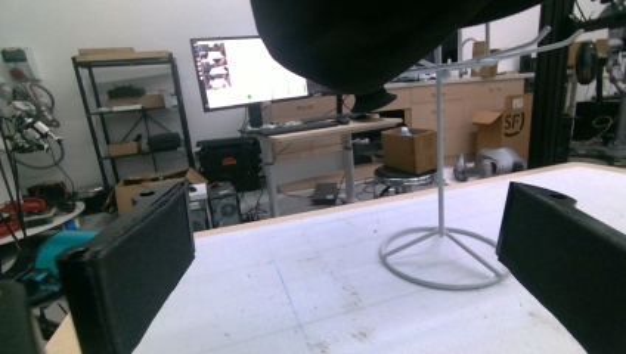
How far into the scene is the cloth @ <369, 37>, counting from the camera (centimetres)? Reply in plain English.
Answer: The z-distance from the camera to the cloth @ <369, 37> is 18.4 cm.
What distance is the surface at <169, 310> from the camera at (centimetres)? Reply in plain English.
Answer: The range from the camera to the surface at <169, 310> is 31.3 cm.
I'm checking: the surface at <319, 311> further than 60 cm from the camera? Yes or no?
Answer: no
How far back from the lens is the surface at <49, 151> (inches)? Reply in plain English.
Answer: The surface at <49, 151> lies at roughly 110.0 in from the camera.
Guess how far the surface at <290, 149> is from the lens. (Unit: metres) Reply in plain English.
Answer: Along the camera's viewing axis, the surface at <290, 149> is 2.738 m out.
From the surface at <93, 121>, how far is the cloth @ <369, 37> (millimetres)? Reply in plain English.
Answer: Measured in 3D, the distance from the surface at <93, 121> to the cloth @ <369, 37> is 3448 mm.
